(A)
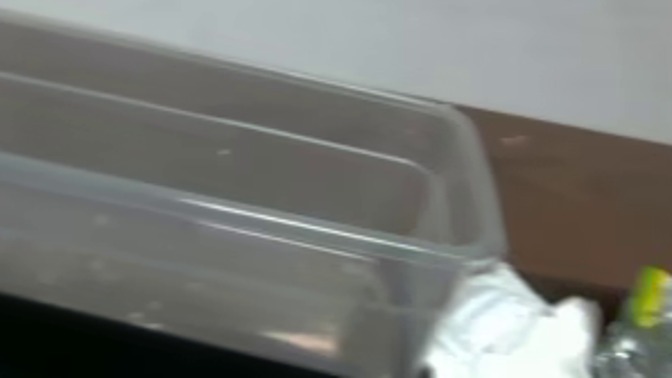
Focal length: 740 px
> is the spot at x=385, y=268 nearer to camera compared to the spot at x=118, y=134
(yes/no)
Yes.
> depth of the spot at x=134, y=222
Approx. 26.1 cm.
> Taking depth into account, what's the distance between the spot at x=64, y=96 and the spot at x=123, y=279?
Approx. 13.8 cm.
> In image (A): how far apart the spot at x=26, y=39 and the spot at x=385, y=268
Approx. 22.3 cm.
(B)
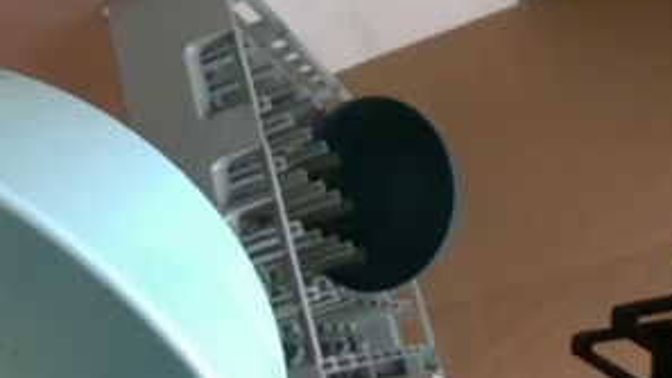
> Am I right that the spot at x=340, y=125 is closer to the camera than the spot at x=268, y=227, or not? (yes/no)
No.
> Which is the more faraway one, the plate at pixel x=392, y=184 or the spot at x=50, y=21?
The plate at pixel x=392, y=184.
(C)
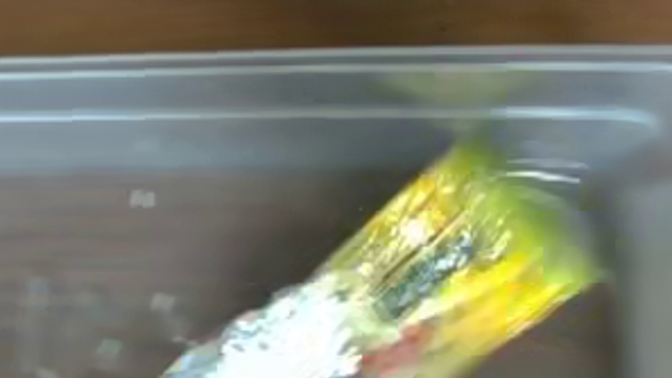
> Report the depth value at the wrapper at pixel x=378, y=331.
Approx. 21.1 cm.
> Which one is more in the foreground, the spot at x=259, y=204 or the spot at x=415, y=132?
The spot at x=415, y=132.
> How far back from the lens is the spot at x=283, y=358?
Approx. 20.8 cm.
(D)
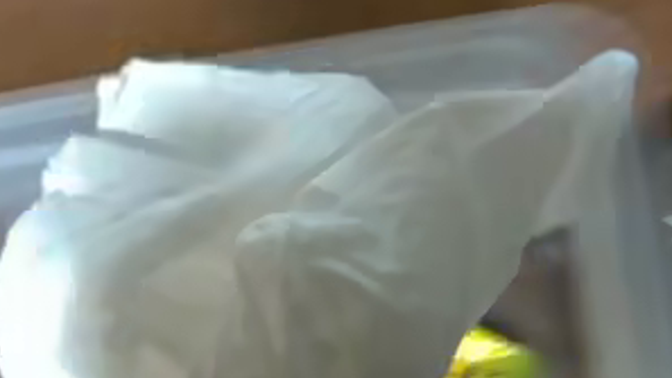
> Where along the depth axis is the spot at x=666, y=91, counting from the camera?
Approx. 23.7 cm.
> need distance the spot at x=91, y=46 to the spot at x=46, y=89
Approx. 2.5 cm.
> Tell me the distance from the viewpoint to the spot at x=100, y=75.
Approx. 28.4 cm.
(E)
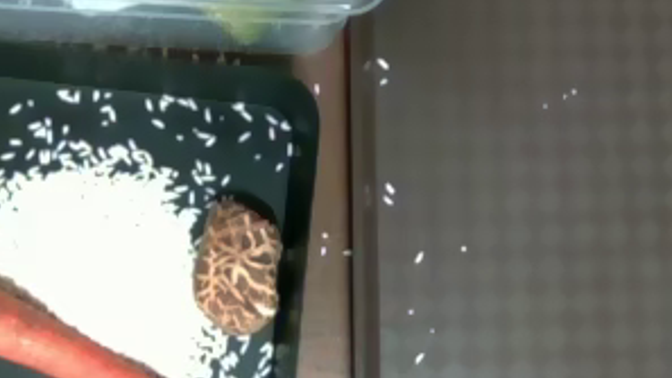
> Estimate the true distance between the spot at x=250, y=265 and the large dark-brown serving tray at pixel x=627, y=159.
Approx. 20.8 cm.
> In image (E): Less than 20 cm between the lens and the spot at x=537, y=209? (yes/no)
No.
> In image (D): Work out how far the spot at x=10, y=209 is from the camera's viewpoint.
Approx. 28.3 cm.
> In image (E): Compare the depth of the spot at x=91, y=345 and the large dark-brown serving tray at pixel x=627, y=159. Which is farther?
The large dark-brown serving tray at pixel x=627, y=159.
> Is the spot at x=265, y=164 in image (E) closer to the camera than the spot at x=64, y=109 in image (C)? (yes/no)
No.
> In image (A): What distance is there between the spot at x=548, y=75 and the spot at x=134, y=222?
Approx. 45.2 cm.
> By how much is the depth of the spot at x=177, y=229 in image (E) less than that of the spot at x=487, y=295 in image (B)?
74.4 cm.
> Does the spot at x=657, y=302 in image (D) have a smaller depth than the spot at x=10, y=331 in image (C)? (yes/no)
Yes.
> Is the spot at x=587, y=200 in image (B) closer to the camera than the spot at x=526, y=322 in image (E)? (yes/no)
No.
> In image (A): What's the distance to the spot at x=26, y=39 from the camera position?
Approx. 36.0 cm.
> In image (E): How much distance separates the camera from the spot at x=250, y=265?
Approx. 34.7 cm.
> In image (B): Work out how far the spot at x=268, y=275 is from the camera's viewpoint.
Approx. 51.3 cm.
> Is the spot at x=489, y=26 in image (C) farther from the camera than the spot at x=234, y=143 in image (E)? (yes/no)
No.
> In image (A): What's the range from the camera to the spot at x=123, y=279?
Approx. 27.9 cm.
